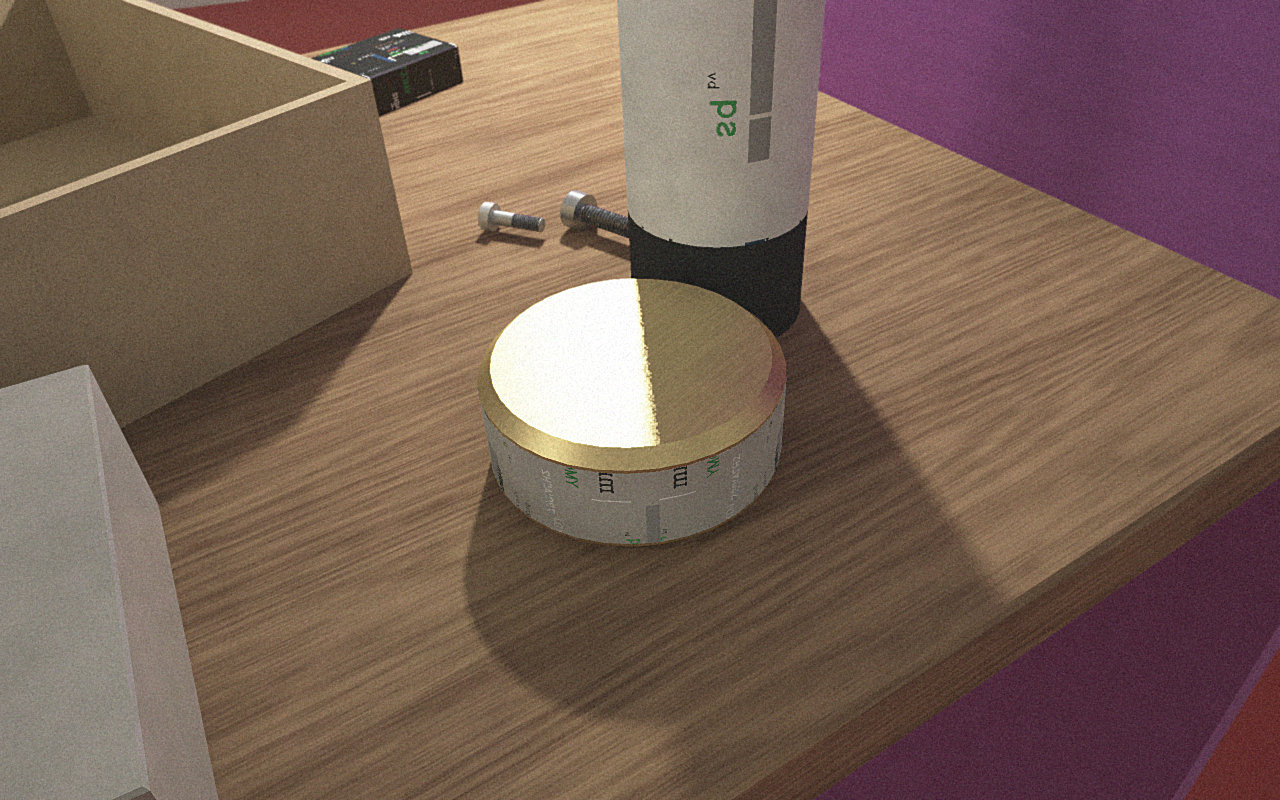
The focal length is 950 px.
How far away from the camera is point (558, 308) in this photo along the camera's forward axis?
0.28m

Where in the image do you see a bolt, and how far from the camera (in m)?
(498, 218), 0.383 m

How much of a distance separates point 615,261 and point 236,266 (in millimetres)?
135

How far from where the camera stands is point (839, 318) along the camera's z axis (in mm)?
332

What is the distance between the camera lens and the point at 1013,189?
0.40m

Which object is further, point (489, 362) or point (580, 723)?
point (489, 362)

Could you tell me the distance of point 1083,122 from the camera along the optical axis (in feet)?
1.22

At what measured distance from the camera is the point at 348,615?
23.9 cm

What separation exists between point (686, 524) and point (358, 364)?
13.8 cm

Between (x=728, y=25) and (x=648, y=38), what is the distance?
2.4 centimetres

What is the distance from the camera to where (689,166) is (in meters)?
0.28

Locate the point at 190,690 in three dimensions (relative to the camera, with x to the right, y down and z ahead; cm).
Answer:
(-10.1, 6.6, 21.6)

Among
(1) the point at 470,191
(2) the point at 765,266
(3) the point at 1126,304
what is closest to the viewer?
(2) the point at 765,266

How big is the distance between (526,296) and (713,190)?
3.79 inches

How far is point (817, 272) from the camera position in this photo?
0.36 m

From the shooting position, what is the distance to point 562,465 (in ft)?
0.77

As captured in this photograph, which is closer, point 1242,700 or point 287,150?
point 287,150

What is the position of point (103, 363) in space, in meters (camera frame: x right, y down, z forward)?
(-0.161, -0.011, 0.287)
